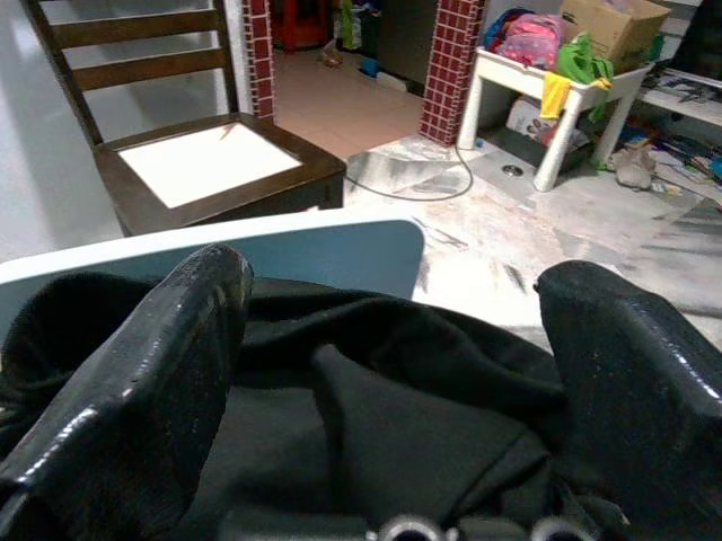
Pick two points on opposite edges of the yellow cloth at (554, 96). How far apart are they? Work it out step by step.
True size ≈ 13.4 cm
Edges: (552, 118), (558, 75)
Size in pixels = √((558 − 552)² + (118 − 75)²) = 43 px
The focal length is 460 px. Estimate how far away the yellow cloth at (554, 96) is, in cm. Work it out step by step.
Distance from the camera = focal length × true size / size in pixels = 460 × 13.4 / 43 = 143.3 cm
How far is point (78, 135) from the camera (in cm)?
100.5
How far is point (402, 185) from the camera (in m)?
1.61
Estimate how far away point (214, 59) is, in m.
1.03
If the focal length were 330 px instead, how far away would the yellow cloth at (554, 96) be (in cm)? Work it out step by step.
Distance from the camera = focal length × true size / size in pixels = 330 × 13.4 / 43 = 102.8 cm
